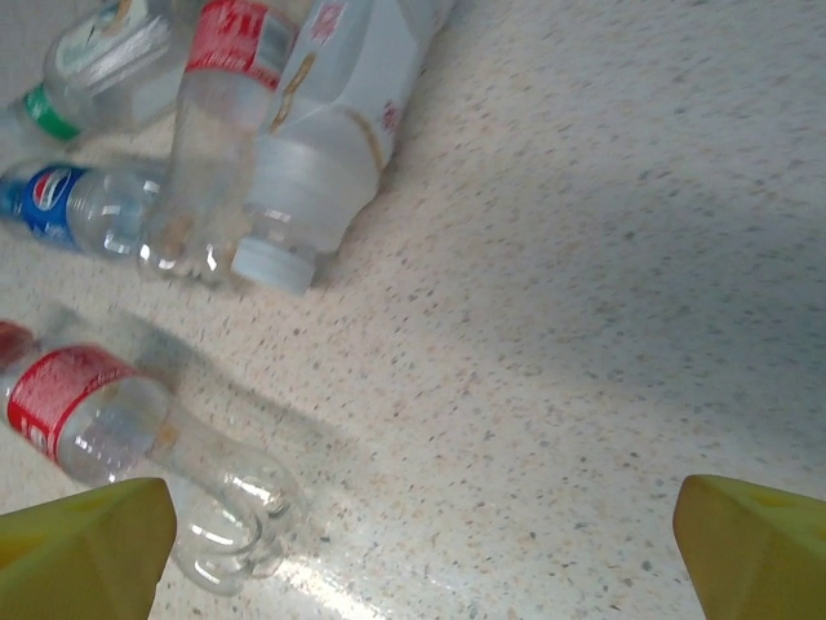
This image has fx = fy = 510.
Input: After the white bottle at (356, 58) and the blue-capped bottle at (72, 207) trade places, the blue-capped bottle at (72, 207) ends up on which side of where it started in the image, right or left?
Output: right
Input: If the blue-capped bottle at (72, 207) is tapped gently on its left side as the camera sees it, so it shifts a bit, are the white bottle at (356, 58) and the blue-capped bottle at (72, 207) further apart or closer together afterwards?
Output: closer together
